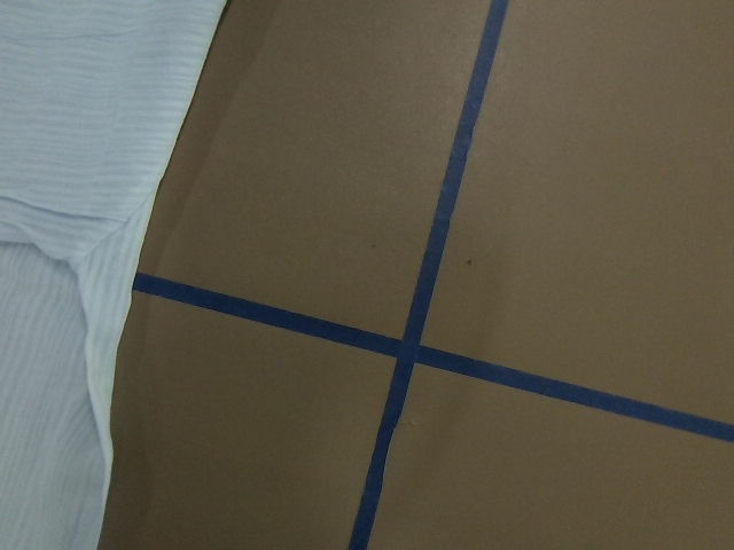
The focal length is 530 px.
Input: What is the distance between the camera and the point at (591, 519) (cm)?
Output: Close to 28.9 cm.
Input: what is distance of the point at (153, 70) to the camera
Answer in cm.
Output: Somewhere near 28.3 cm.
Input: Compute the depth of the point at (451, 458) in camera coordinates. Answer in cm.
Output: Estimated at 28.7 cm.
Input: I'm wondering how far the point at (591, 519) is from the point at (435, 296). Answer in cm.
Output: It's about 14.9 cm.
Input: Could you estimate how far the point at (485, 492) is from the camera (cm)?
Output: Roughly 28.7 cm from the viewpoint.
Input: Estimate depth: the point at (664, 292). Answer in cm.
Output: 30.3 cm, roughly.
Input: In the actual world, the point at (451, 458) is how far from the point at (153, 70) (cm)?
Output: Roughly 26.3 cm in a straight line.
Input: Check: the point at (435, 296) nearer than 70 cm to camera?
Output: yep
